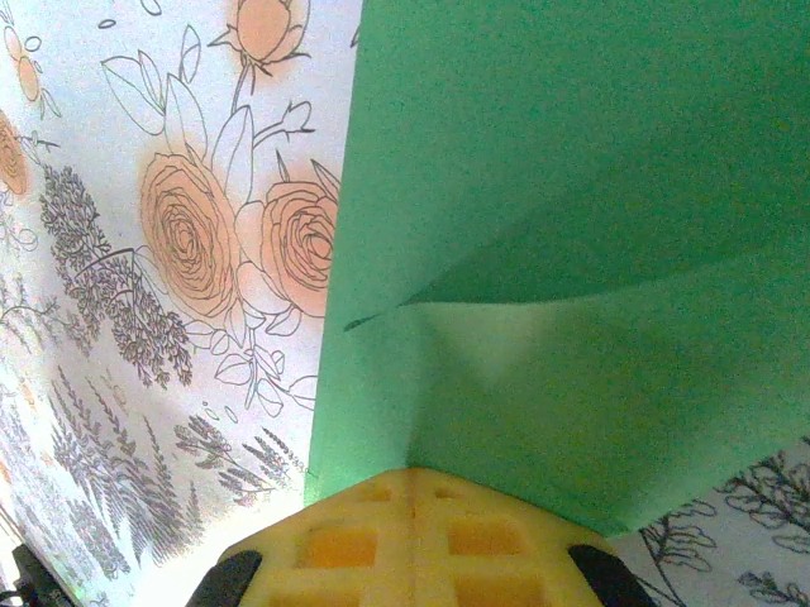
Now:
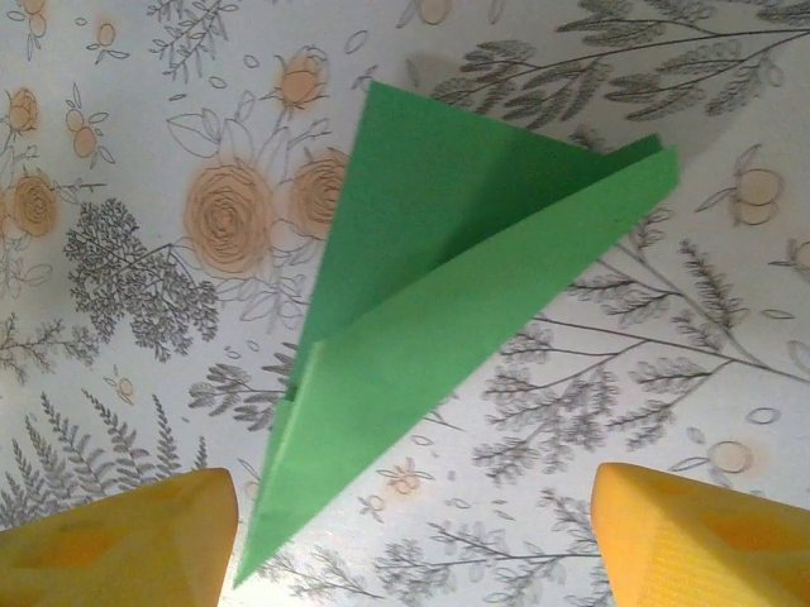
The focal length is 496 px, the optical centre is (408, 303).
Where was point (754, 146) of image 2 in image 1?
out of view
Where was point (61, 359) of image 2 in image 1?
[64, 339]
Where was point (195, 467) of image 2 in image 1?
[189, 506]
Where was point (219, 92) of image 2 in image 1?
[154, 24]
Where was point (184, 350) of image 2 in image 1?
[163, 384]
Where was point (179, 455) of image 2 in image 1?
[174, 486]
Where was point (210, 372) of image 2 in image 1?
[191, 421]
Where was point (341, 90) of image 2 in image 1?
[331, 45]
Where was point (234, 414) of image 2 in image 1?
[219, 477]
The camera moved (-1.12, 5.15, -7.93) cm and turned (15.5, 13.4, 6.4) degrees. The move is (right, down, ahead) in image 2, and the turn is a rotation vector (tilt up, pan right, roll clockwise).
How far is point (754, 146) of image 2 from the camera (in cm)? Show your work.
Match in image 1: out of view, so can't triangulate
Depth ≈ 11.8 cm
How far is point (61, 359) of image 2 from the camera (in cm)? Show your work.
Match in image 1: (64, 339)
Lens distortion: small
Without the rotation = (64, 339) rotated by (-15.5, -13.4, -6.4) degrees = (-170, 568)
Disparity in x = -170 - 61 = -231 px
Pixels from centre = -170 - 408 = -578 px
Depth = (focal length × move right - pixels from centre × move ahead) / disparity = (496 × (-1.12) - (-578) × (-7.93)) / (-231) = (-555.52 - 4583.54) / (-231) = -5139.06 / (-231) = 22.2 cm
